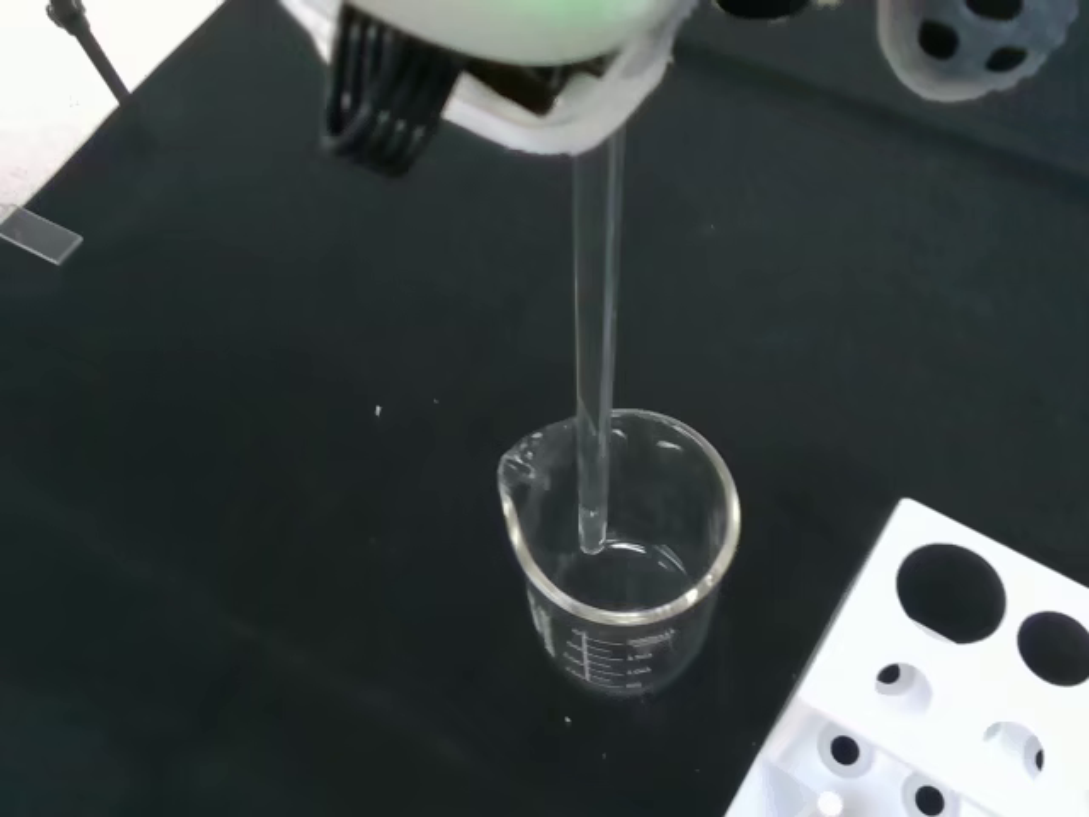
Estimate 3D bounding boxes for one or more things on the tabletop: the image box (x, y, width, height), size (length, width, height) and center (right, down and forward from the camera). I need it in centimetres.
glass beaker: [499, 410, 241, 288], [6.6, 6.5, 9.5], [2.6, 5.4, 34.3] cm

